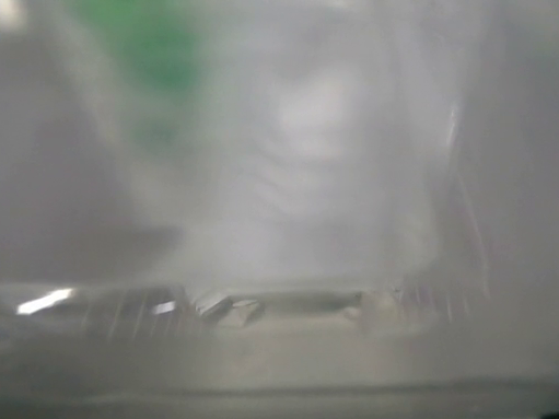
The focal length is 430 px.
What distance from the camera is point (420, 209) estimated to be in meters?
0.346

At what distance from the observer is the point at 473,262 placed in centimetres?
32.9

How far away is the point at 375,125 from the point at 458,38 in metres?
0.105

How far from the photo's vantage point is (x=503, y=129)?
361 mm

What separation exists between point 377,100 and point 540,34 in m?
0.163

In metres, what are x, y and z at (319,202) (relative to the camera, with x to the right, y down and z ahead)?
(0.034, -0.005, 0.351)

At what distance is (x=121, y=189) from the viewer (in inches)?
14.27

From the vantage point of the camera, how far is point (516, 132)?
360mm

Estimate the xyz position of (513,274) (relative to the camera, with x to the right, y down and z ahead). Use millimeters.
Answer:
(186, 51, 325)

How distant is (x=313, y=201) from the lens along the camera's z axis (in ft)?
1.152

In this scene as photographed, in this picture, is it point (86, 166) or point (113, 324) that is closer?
point (113, 324)

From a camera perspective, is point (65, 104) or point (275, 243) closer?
point (275, 243)

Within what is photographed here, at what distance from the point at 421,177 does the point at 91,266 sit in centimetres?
27.9

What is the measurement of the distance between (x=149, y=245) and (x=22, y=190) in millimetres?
116

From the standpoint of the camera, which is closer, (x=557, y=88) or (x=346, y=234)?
(x=346, y=234)

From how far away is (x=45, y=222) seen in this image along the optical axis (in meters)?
0.363

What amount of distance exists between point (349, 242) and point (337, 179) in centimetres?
5.4

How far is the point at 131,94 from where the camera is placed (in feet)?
1.219

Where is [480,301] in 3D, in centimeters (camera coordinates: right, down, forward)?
(15.4, 7.0, 31.6)

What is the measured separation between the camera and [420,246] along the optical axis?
335mm

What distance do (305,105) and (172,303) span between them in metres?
0.194
